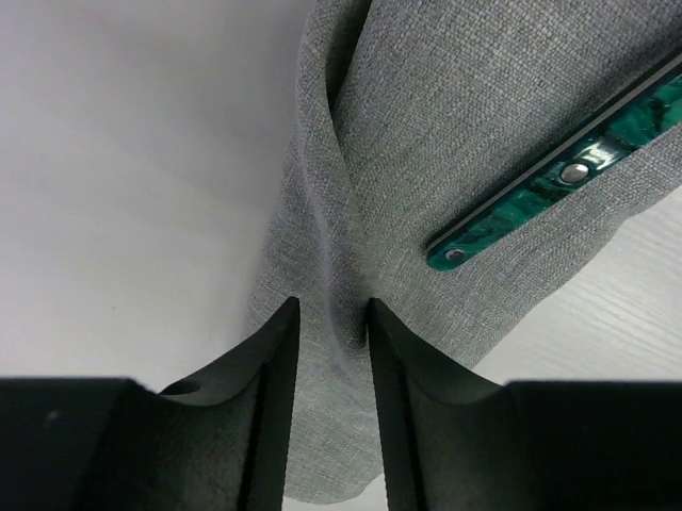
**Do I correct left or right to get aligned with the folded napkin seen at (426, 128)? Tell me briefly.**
Confirmed: right.

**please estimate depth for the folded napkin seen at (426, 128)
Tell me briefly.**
Close to 11 cm.

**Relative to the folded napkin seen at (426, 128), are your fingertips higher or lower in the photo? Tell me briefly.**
The fingertips are lower in the photo.

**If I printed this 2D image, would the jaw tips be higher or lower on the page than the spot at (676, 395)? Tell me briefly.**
In the 2D image, the jaw tips appear higher than the spot at (676, 395).

